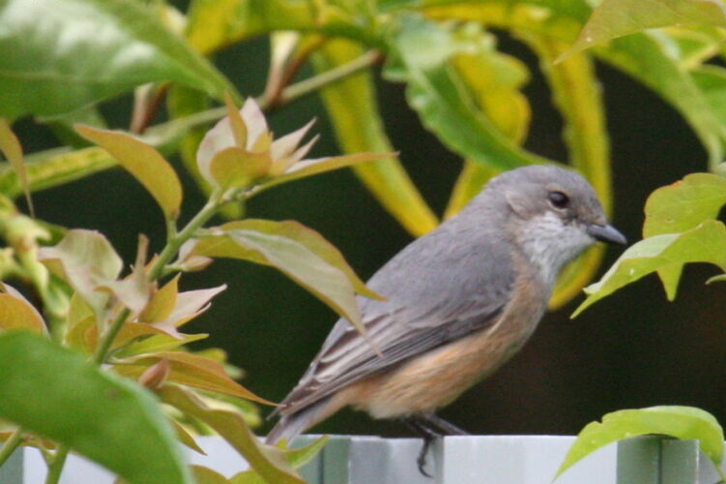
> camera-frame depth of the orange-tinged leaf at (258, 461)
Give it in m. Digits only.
0.598
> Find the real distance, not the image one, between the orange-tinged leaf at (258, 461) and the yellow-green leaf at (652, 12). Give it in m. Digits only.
0.214
